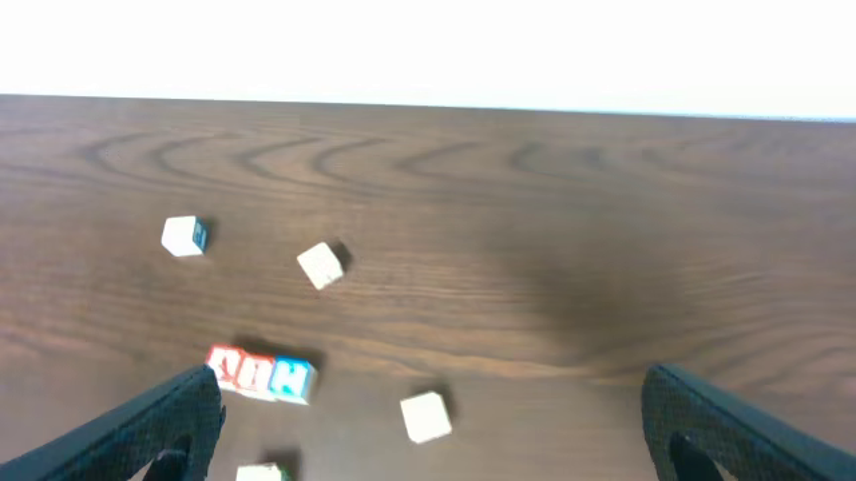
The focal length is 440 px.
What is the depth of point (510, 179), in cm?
51.4
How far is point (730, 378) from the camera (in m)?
0.398
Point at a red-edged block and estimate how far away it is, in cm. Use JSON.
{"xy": [257, 365], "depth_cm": 37.7}
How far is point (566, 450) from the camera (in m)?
0.370
